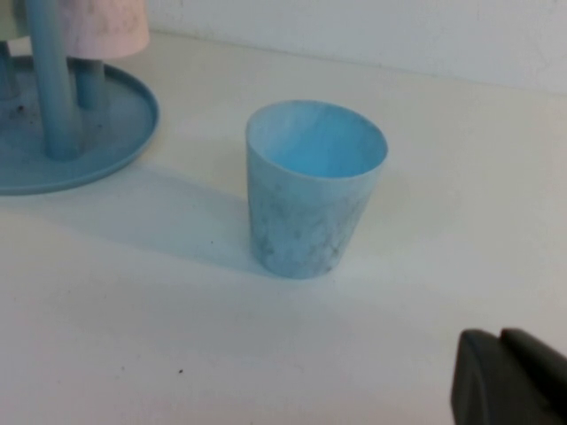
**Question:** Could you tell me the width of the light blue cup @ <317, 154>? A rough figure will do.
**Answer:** Approximately 0.07 m.

